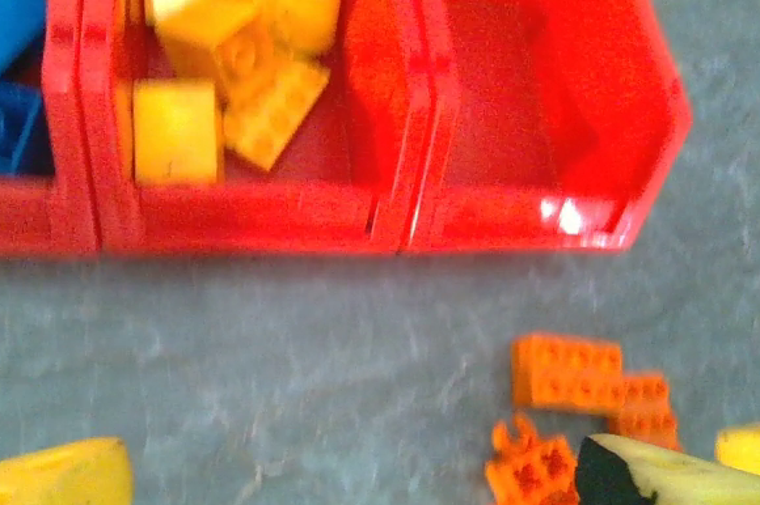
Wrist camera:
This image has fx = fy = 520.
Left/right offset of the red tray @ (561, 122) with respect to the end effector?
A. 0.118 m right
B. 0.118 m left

A.

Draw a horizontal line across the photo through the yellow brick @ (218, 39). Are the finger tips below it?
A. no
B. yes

B.

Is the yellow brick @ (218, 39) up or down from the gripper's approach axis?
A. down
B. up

B.

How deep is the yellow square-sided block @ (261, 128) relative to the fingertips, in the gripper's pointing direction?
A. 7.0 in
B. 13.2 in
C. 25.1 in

A.

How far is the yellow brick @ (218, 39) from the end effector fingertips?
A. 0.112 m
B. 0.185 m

B.

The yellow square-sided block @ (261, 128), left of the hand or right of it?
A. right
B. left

B.

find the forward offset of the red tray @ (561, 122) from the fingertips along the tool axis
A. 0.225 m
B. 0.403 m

A.

